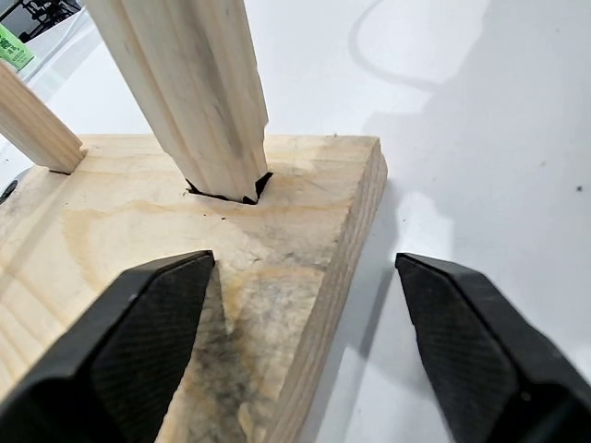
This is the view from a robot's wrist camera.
Depth estimate for the board located at x=102, y=222, please. Give it in cm. No need to be exact. Don't use digits.
thirteen centimetres
How far apart are the board located at x=102, y=222 and the surface at x=367, y=305 in real space, point to point in cm? No need to be exact. Don't use digits.
thirteen centimetres
Is the surface at x=196, y=247 out past 5 centimetres from the camera?
yep
depth from camera for the surface at x=372, y=173
Give it in cm. No need to be exact. Don't use digits.
eleven centimetres
How much distance separates the camera from the surface at x=330, y=354 in cm? No need to be exact. Don't use digits.
ten centimetres
So which is further, the surface at x=88, y=38 or the surface at x=464, y=264?
the surface at x=88, y=38
